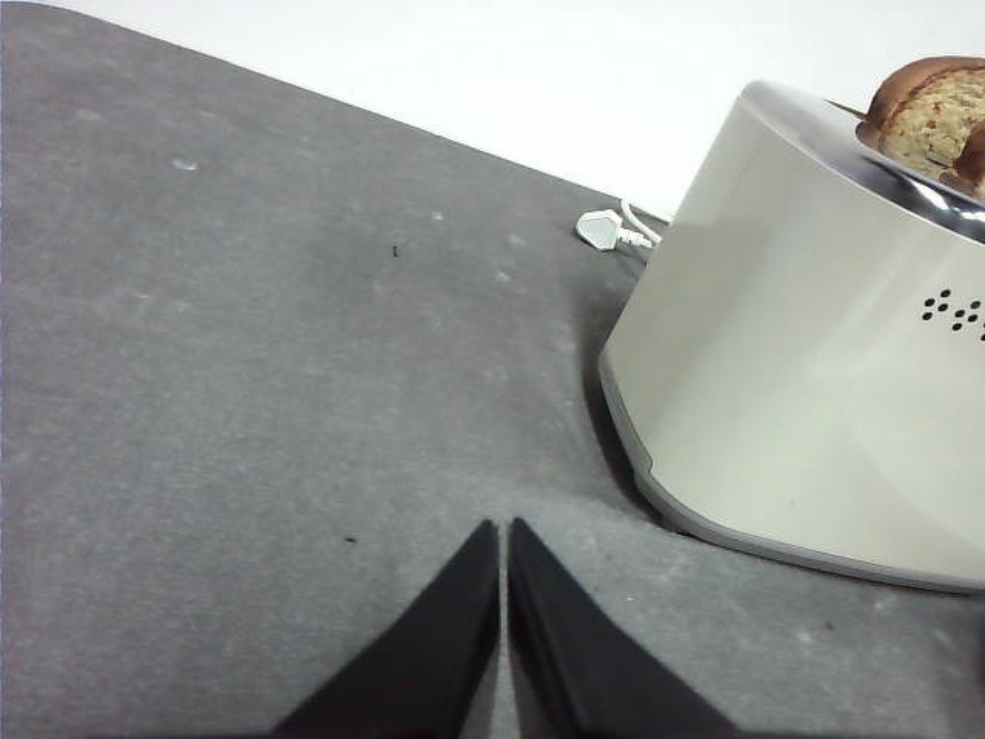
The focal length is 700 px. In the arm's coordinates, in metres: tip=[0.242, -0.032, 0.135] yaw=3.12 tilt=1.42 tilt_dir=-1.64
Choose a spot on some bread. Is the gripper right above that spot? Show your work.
Bread: pixel (931, 116)
Spot straight below the gripper: below the picture
Gap right in the picture ≈ 0.171 m
Gap up in the picture ≈ 0.238 m
Picture right, in the arm's axes = (cos(yaw), sin(yaw)) = (cos(3.12), sin(3.12)) = (-1.000, 0.022)
Picture up, in the arm's axes = (-sin(yaw), cos(yaw)) = (-0.022, -1.000)
Move = gap right · picture right + gap up · picture up = 0.171 · (-1.000, 0.022) + 0.238 · (-0.022, -1.000) = (-0.176, -0.234) m
Target = tip + move = (0.242, -0.032) + (-0.176, -0.234) = (0.066, -0.266) m
Length of the move = √((-0.176)² + (-0.234)²) = 0.293 m
Lined up (within 0.02 m)? 0.293 ≥ 0.02, so no
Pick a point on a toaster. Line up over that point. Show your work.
Toaster: pixel (801, 371)
Spot straight below the gripper: below the picture
Gap right in the picture ≈ 0.123 m
Gap up in the picture ≈ 0.143 m
Picture right, in the arm's axes = (cos(yaw), sin(yaw)) = (cos(3.12), sin(3.12)) = (-1.000, 0.022)
Picture up, in the arm's axes = (-sin(yaw), cos(yaw)) = (-0.022, -1.000)
Move = gap right · picture right + gap up · picture up = 0.123 · (-1.000, 0.022) + 0.143 · (-0.022, -1.000) = (-0.126, -0.140) m
Target = tip + move = (0.242, -0.032) + (-0.126, -0.140) = (0.116, -0.172) m
Length of the move = √((-0.126)² + (-0.140)²) = 0.188 m
Lined up before the move (within 0.02 m)? 0.188 ≥ 0.02, so no
